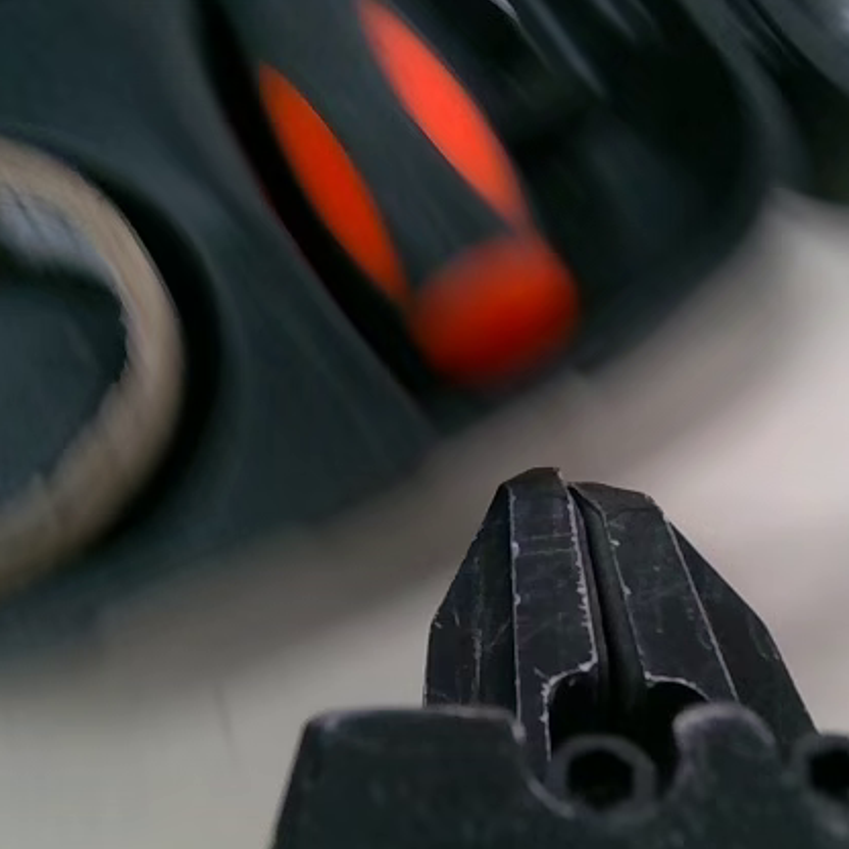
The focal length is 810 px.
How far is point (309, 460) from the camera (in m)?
0.098
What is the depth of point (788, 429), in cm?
12.3
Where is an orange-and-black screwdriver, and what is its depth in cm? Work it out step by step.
Position in the image: (401, 164)
Endpoints: (321, 218), (481, 112)
Size in the image = √((481 − 321)² + (218 − 112)²) = 192 px
True size ≈ 2.7 cm
Distance = focal length × true size ÷ size in the image = 810 × 2.7 ÷ 192 = 11.4 cm
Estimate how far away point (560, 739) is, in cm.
6.5
